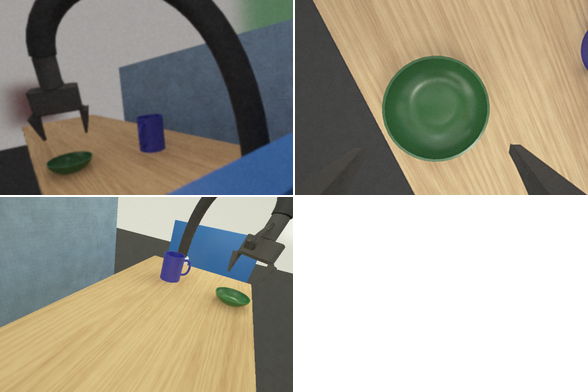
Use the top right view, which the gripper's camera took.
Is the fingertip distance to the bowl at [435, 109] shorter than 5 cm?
no
